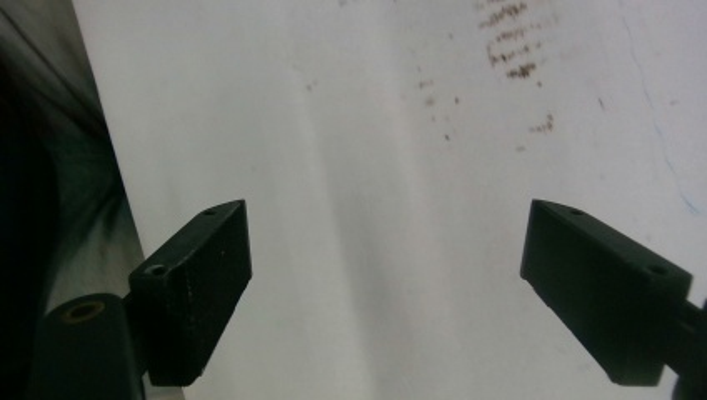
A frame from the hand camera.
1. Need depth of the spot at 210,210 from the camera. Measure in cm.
9.4
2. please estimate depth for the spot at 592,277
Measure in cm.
7.8
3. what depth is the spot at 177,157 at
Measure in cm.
20.9
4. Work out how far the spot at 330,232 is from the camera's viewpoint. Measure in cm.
20.5
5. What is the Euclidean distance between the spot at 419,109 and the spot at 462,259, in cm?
8.7
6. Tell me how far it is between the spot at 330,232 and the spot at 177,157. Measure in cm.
9.9
